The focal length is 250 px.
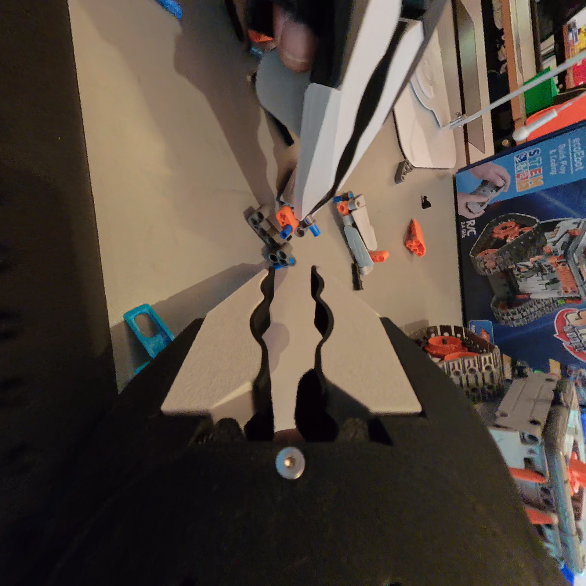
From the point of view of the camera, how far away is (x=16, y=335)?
0.263 ft

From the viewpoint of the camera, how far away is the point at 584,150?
0.271m

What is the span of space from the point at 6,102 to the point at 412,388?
0.517 feet

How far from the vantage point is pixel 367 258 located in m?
0.208

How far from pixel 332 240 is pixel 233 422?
0.554ft

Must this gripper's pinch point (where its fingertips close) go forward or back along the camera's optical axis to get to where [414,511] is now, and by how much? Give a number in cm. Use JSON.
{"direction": "back", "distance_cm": 10.9}

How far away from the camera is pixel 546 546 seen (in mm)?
152

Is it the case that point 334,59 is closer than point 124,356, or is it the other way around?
point 334,59

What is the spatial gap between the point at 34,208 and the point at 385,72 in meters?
0.156

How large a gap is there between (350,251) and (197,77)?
15.6cm

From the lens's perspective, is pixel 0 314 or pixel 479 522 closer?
pixel 479 522

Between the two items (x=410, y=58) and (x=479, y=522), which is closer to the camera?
(x=479, y=522)

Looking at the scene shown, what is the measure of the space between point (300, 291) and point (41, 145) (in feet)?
0.469

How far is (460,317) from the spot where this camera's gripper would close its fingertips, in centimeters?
32.0

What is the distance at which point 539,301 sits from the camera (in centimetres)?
29.7

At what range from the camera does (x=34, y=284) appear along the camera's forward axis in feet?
0.276

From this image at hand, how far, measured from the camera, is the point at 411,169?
27.7 cm

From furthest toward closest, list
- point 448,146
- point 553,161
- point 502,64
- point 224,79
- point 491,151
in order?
point 502,64, point 491,151, point 448,146, point 553,161, point 224,79

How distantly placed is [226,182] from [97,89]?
6.7 cm

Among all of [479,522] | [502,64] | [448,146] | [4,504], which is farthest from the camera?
[502,64]

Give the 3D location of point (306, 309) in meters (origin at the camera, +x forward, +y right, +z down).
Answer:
(0.183, 0.010, 0.012)

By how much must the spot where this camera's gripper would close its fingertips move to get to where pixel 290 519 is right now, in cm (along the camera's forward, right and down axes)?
(-11.0, -0.1, 5.4)

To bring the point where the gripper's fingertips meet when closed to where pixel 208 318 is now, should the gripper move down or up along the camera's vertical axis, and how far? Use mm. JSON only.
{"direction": "down", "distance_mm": 25}

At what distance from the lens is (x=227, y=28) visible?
0.155 metres

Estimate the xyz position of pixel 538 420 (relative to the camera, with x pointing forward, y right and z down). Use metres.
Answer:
(0.155, 0.155, 0.081)

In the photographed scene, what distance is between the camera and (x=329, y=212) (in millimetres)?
203

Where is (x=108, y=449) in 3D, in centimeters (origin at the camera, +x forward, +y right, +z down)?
(5.5, -4.1, 3.5)
